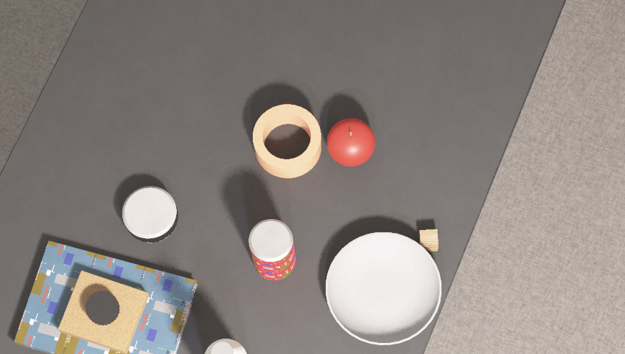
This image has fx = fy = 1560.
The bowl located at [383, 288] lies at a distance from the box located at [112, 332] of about 1.4 ft.
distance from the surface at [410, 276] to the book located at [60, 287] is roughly 1.8 ft
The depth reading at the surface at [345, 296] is 7.9 ft.
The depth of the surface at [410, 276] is 7.9 ft.
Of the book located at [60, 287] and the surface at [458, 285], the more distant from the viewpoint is the surface at [458, 285].
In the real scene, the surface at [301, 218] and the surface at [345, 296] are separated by 0.5 ft, point to point.
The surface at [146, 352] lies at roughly 7.8 ft from the camera.
